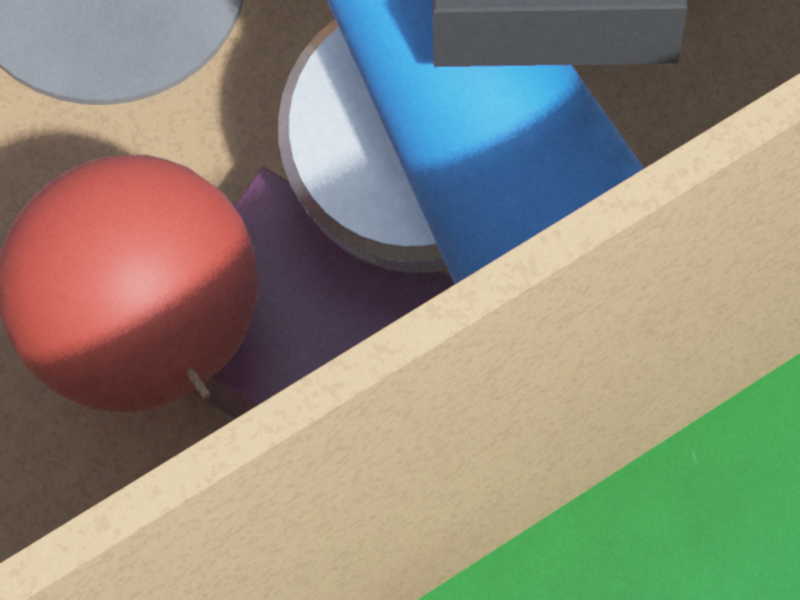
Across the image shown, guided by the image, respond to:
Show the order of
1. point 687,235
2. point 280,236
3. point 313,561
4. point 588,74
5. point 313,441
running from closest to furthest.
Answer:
1. point 313,441
2. point 687,235
3. point 313,561
4. point 280,236
5. point 588,74

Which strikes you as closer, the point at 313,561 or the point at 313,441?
the point at 313,441

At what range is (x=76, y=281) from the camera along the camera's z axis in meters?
0.669

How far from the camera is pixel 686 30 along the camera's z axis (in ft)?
2.690

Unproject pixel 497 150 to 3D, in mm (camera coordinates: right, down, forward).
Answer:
(27, -42, 658)

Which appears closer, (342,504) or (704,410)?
(342,504)

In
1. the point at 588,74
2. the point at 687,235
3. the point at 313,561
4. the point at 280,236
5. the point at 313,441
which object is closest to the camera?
the point at 313,441

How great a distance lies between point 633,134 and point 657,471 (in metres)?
0.121

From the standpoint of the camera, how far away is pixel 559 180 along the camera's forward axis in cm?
65.6

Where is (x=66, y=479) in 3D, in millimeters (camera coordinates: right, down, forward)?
(-108, 58, 756)

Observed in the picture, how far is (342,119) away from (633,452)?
0.143 metres

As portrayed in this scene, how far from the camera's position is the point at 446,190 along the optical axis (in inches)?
26.26

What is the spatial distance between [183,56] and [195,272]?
0.155m

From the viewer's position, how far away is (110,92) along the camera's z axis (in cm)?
80.5

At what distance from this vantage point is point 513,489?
0.700m

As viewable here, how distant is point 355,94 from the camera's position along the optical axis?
0.726 metres

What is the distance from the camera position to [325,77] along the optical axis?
72.7 centimetres

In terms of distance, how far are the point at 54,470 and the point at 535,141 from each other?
20.5cm

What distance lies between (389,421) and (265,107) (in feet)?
0.856

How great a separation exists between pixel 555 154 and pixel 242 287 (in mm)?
103

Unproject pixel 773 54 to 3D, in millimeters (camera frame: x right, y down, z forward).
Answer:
(130, -86, 817)

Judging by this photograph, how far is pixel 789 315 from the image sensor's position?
0.725 meters

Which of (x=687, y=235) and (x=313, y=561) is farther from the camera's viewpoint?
(x=313, y=561)
